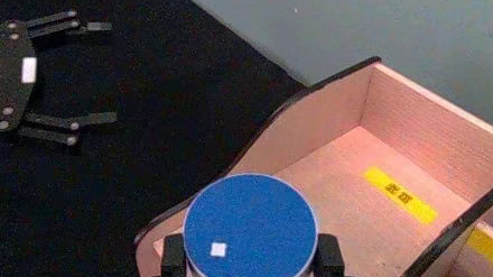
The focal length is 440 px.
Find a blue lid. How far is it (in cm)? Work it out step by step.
Pixel: (249, 228)
Opposite edges: (183, 233), (316, 233)
Apparent size = 316 - 183 = 133 px
True size ≈ 4.5 cm
Distance from the camera = focal length × true size / apparent size = 440 × 4.5 / 133 = 14.9 cm
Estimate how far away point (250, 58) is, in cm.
55.4
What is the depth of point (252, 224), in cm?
15.0
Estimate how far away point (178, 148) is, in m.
0.432
